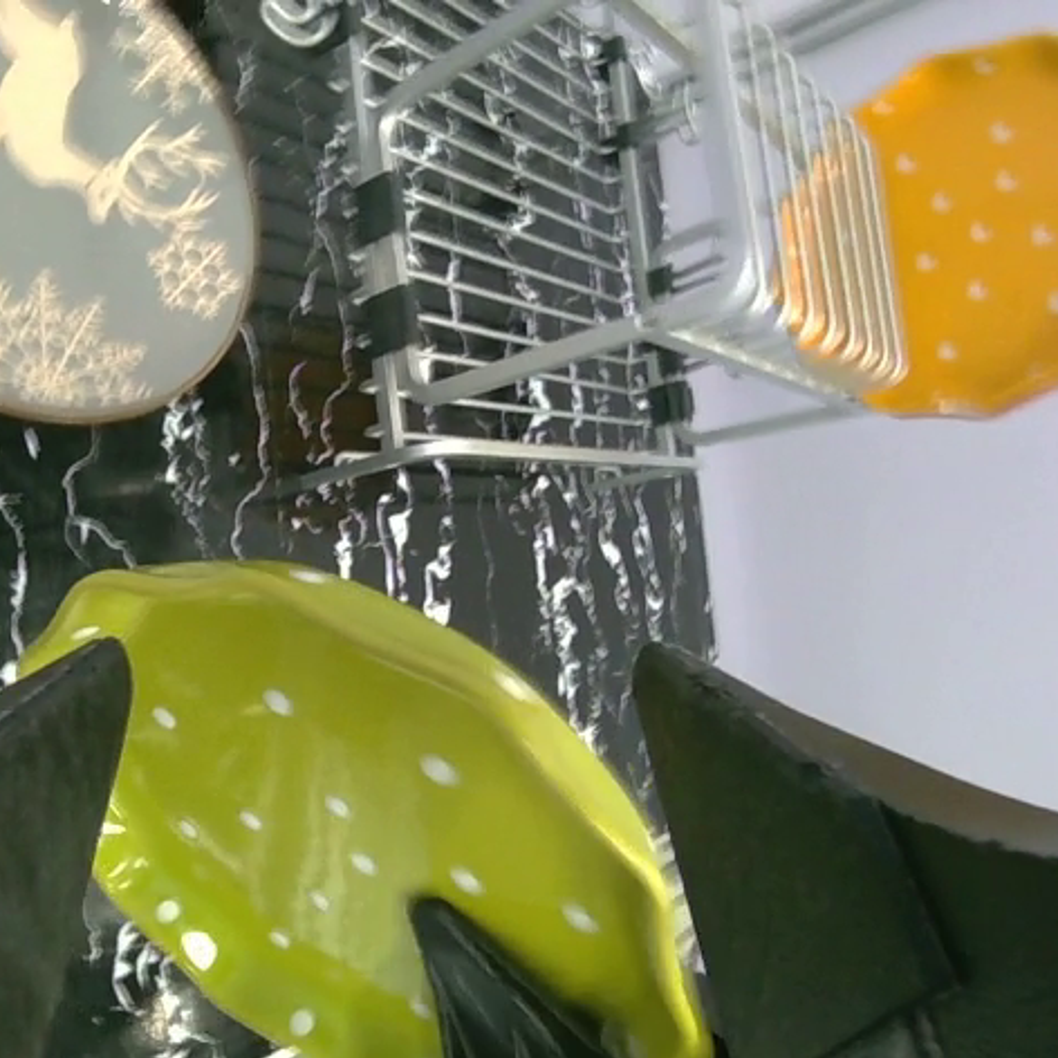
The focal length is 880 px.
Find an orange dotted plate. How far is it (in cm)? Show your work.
Pixel: (991, 135)
Edge pixels: (986, 48), (986, 415)
Size in the image = 415 - 48 = 367 px
Physical size ≈ 19.4 cm
Depth = focal length × physical size / size in the image = 880 × 19.4 / 367 = 46.5 cm
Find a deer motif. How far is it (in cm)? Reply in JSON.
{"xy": [21, 113], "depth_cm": 35.6}
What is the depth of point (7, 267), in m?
0.345
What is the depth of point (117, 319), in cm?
37.6
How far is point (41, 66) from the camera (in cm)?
36.3
